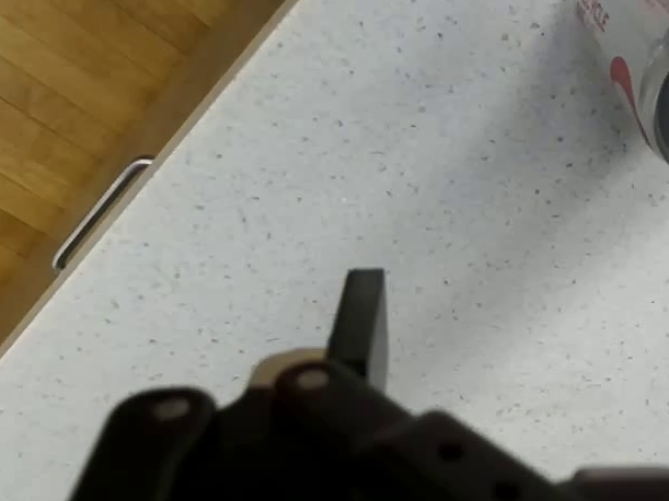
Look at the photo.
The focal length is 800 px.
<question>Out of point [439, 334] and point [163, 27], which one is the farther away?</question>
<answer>point [163, 27]</answer>
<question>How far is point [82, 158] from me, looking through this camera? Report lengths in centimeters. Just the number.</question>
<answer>137.3</answer>
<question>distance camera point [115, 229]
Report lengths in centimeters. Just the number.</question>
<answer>36.4</answer>
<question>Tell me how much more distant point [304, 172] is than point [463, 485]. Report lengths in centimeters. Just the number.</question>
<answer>25.5</answer>
